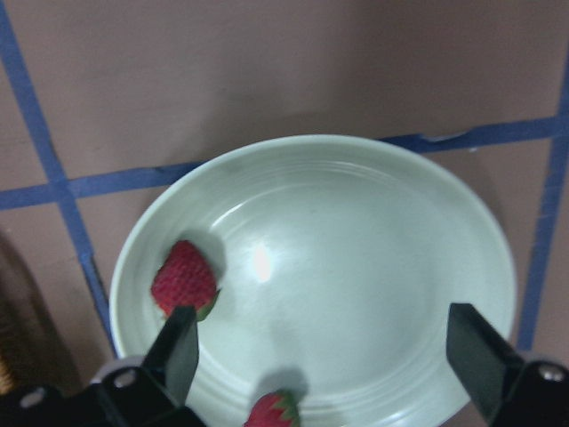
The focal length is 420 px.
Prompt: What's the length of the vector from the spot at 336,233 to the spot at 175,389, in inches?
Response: Somewhere around 4.3 in.

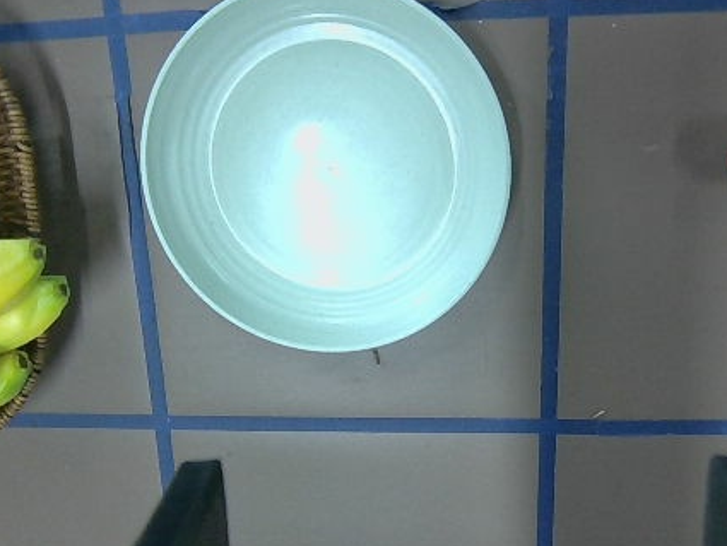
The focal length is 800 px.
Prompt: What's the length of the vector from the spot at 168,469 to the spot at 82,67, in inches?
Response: Somewhere around 9.8 in.

